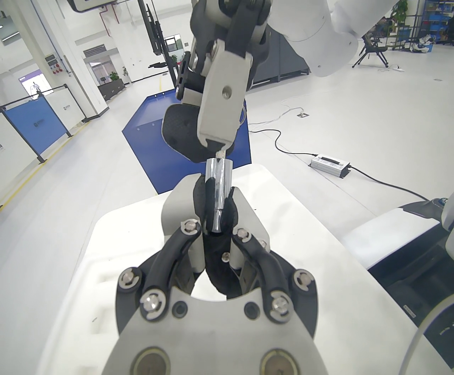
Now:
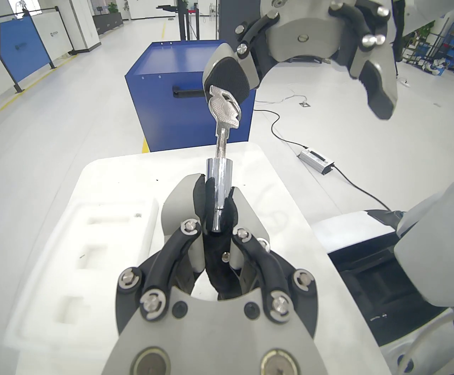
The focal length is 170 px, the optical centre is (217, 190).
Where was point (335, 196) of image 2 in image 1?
[362, 198]
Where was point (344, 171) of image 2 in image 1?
[364, 170]
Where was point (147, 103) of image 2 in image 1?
[147, 150]
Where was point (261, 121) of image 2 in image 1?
[263, 140]
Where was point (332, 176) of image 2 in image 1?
[352, 177]
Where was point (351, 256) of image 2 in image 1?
[400, 264]
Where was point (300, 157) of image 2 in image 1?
[313, 166]
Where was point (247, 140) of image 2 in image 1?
[250, 162]
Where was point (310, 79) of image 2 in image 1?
[302, 91]
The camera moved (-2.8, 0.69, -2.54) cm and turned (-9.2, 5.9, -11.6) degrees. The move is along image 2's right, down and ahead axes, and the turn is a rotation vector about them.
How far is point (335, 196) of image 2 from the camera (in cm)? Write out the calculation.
Match in image 1: (362, 198)
Lens distortion: too large to triangulate
Depth by eye ≈ 127.5 cm
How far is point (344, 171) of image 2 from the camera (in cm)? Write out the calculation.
Match in image 1: (364, 170)
Lens distortion: too large to triangulate
Depth by eye ≈ 145.9 cm
